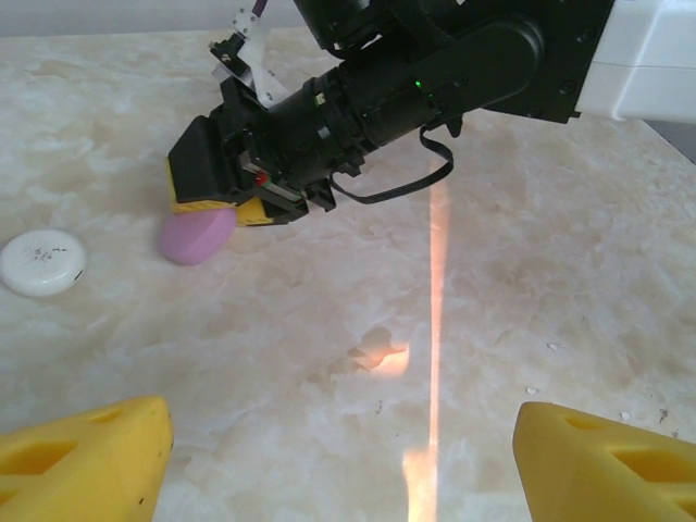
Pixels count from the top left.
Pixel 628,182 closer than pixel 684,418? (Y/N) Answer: N
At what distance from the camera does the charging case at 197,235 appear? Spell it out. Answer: Three hundred millimetres
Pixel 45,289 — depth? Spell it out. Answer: Two hundred seventy-four millimetres
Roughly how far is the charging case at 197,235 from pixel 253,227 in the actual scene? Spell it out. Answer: Sixty-four millimetres
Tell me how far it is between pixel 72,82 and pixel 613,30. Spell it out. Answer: Four hundred thirty-nine millimetres
